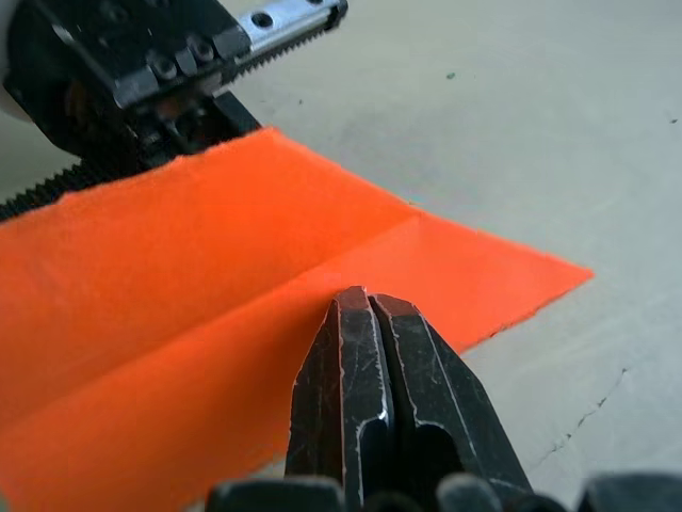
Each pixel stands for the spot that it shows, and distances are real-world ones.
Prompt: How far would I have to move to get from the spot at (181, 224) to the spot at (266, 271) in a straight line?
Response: 2.4 centimetres

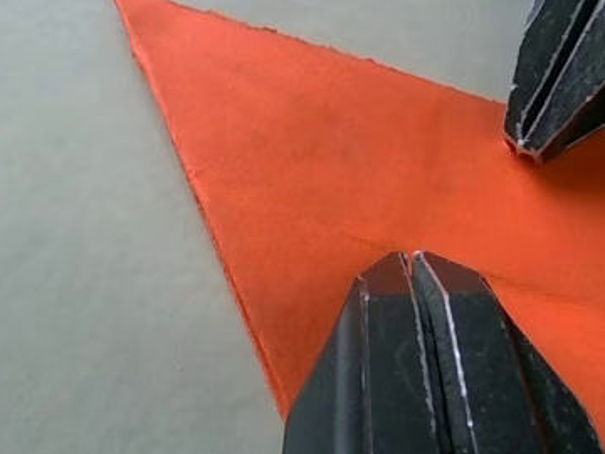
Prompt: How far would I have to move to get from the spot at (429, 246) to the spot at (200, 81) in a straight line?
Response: 5.2 centimetres

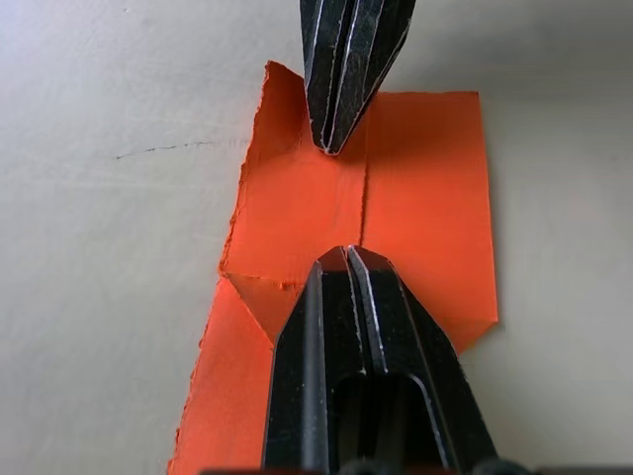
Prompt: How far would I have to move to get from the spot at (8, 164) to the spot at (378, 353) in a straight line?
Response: 14.1 centimetres

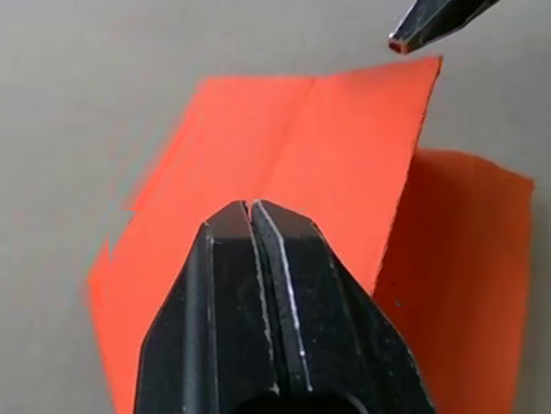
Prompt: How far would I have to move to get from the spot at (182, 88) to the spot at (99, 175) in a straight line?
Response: 4.2 centimetres

